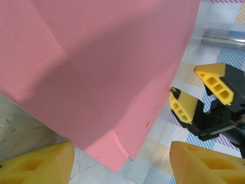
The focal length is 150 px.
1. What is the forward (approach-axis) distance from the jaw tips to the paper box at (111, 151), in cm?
Looks like 5.0 centimetres.
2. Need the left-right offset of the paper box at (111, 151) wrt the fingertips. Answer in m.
For the paper box at (111, 151): 0.010 metres left.
